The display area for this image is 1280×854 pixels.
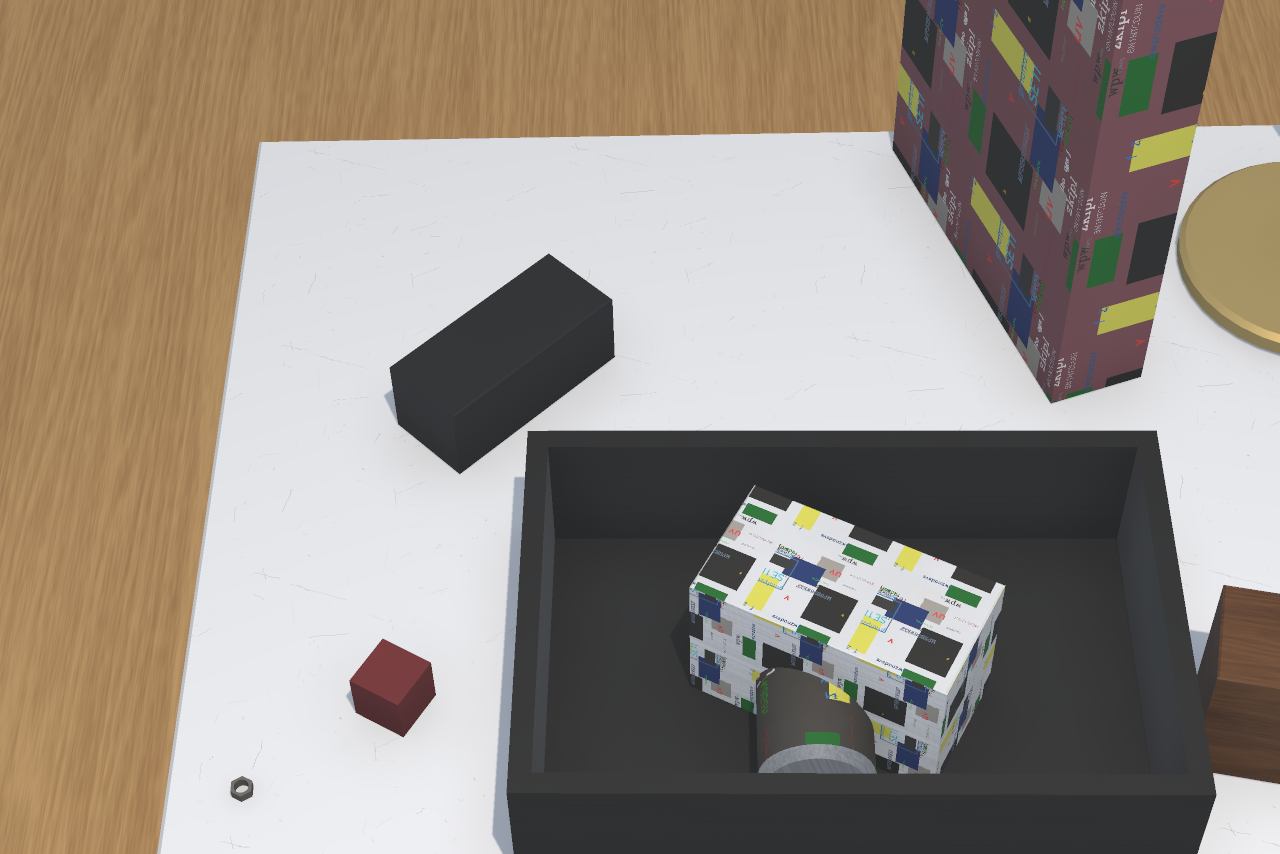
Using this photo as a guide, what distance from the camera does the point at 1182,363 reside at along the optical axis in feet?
4.081

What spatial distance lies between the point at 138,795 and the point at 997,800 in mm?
1228

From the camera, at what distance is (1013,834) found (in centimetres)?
101.7

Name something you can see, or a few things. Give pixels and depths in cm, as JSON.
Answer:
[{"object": "block", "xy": [392, 687], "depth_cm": 108.9}, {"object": "box", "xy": [503, 362], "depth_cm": 119.1}]

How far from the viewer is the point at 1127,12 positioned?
102.6 cm

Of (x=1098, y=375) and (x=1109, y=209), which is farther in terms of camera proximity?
(x=1098, y=375)

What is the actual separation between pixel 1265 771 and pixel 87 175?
1.786 meters

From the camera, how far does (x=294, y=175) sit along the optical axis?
1.348m

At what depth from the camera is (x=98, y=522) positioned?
7.394 ft

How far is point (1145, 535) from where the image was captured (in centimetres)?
109.3

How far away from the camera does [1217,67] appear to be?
2639 millimetres

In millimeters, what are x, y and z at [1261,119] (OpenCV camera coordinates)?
(684, -338, 2583)

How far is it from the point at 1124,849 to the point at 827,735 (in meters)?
0.138

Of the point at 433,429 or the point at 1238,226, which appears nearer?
the point at 433,429

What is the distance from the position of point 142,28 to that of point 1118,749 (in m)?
1.912

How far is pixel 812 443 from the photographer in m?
1.117

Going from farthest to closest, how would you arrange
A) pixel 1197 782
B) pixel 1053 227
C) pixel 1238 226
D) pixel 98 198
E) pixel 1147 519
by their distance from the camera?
pixel 98 198 > pixel 1238 226 > pixel 1053 227 > pixel 1147 519 > pixel 1197 782

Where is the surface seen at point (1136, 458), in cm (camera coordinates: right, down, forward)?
(23.6, 1.5, 111.5)
